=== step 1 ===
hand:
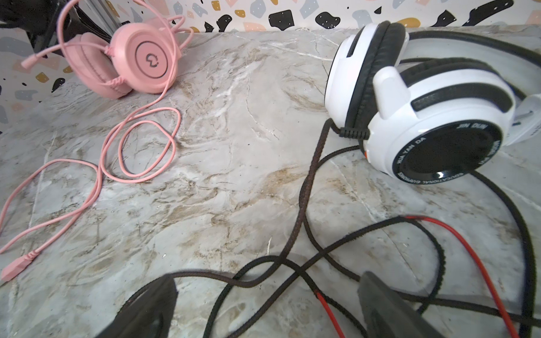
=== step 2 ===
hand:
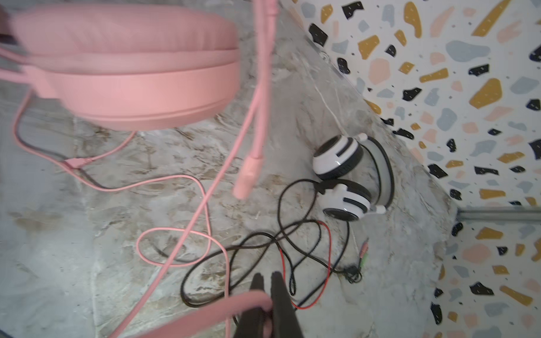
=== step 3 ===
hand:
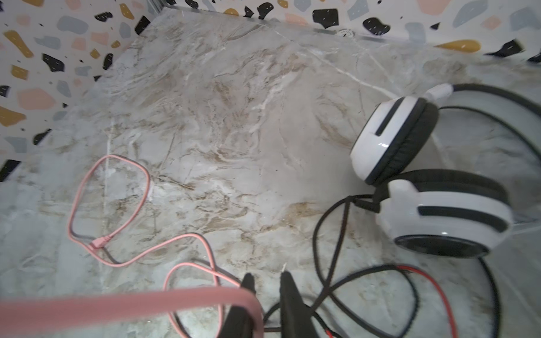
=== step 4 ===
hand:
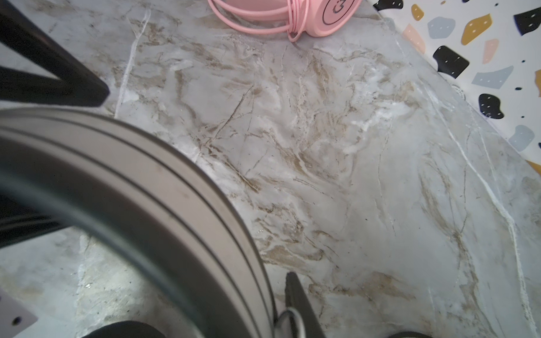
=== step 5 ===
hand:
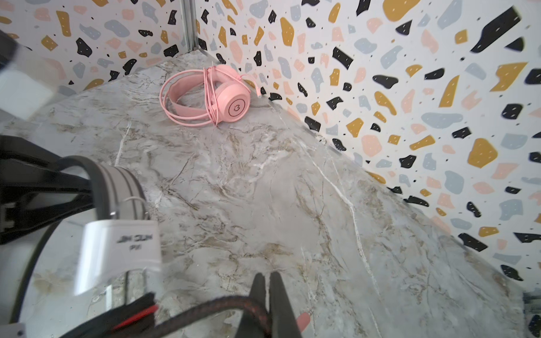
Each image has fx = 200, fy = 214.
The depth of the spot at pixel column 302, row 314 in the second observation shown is 38cm.
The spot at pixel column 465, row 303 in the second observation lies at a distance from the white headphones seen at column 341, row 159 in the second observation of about 51cm.
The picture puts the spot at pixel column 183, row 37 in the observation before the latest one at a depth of 28cm.
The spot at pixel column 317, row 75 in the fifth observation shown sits 53cm from the camera.
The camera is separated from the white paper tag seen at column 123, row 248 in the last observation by 12cm.
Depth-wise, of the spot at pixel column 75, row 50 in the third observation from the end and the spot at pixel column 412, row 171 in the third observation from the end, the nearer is the spot at pixel column 412, row 171 in the third observation from the end.
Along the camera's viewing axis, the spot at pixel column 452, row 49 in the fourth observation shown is 35cm out.
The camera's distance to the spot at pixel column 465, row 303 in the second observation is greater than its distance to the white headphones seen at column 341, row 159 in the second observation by 15cm.
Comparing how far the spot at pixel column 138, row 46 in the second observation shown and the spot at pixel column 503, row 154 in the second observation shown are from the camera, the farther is the spot at pixel column 503, row 154 in the second observation shown.
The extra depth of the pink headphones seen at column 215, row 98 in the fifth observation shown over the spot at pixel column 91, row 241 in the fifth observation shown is 38cm.
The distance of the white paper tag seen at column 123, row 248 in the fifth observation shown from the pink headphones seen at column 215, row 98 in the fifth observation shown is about 42cm.
